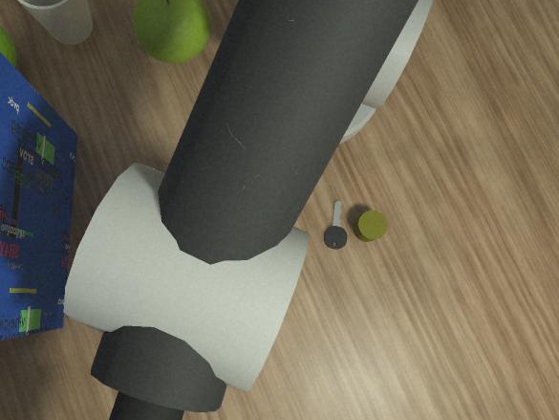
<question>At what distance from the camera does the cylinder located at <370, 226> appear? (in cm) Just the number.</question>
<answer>51.7</answer>
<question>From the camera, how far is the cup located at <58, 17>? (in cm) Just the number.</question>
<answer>47.6</answer>
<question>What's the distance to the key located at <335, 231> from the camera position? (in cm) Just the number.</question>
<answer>53.4</answer>
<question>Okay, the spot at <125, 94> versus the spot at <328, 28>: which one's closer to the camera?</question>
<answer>spot at <328, 28></answer>
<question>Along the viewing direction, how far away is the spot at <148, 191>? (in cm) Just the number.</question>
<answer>27.8</answer>
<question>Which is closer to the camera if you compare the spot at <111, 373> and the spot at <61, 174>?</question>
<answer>spot at <111, 373></answer>
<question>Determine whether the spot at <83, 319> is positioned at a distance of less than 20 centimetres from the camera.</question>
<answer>No</answer>
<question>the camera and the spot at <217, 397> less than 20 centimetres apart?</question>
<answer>No</answer>
